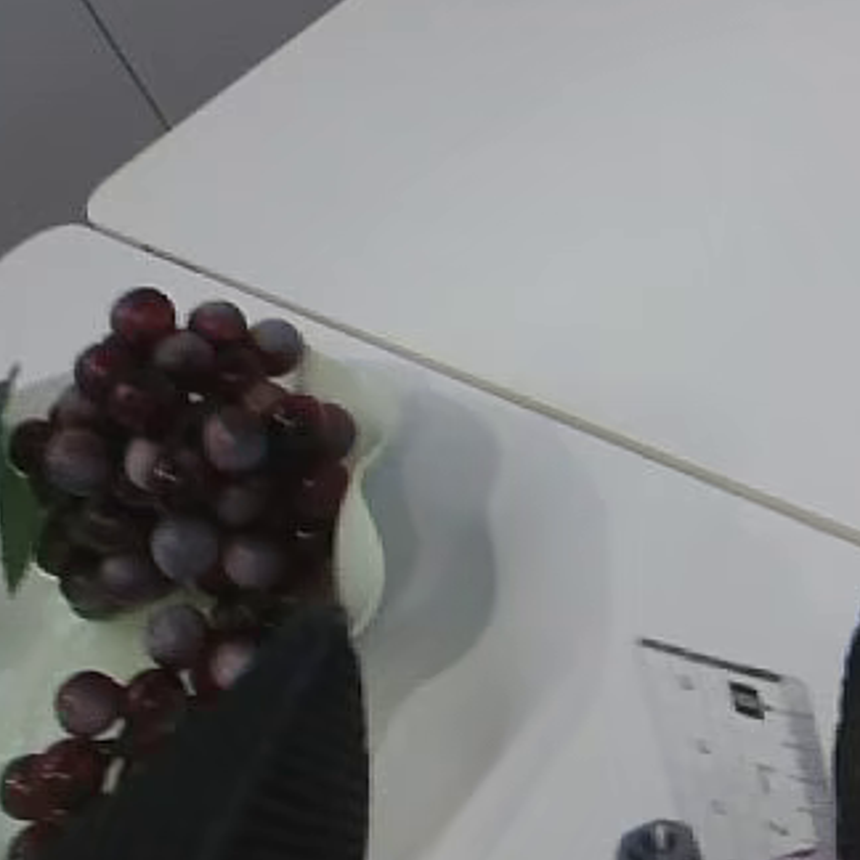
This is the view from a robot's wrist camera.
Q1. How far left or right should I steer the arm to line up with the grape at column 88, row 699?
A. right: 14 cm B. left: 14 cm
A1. B.

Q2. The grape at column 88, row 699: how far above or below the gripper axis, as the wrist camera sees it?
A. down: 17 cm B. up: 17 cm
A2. A.

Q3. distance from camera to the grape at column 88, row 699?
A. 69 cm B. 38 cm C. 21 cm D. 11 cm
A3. B.

